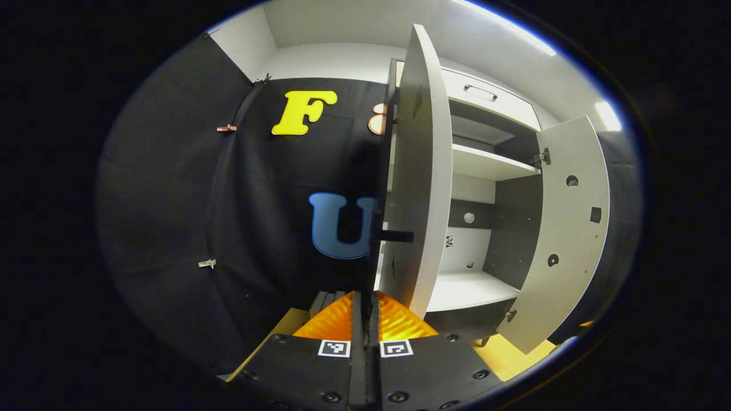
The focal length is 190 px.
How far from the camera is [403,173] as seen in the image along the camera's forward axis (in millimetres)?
187

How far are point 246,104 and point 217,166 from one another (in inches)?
13.94

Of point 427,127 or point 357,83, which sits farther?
point 357,83

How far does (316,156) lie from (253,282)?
63.1 cm

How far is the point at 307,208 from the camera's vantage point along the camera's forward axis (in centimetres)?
61.6

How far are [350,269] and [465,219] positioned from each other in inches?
17.16

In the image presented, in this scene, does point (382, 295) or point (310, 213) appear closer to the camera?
point (382, 295)

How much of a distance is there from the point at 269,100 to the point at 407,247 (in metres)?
0.887

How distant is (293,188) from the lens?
61.4 centimetres

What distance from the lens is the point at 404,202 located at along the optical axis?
0.176m

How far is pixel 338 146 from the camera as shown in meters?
0.627

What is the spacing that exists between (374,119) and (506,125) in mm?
487

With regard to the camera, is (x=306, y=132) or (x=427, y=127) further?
(x=306, y=132)

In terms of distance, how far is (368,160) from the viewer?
63.5 centimetres

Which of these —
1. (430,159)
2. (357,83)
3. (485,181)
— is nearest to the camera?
(430,159)

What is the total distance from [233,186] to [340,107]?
22.33 inches

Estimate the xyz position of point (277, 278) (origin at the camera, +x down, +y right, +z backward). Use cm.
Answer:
(31.3, -34.3, -60.7)

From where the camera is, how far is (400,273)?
15.8 centimetres

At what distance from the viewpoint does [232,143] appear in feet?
1.922

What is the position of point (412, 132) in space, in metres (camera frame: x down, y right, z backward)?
(-0.085, 0.046, -0.160)

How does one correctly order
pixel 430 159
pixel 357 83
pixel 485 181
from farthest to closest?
pixel 357 83
pixel 485 181
pixel 430 159

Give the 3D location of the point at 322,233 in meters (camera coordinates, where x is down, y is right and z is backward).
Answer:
(0.100, -0.147, -0.619)

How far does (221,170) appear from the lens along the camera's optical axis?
0.583 metres
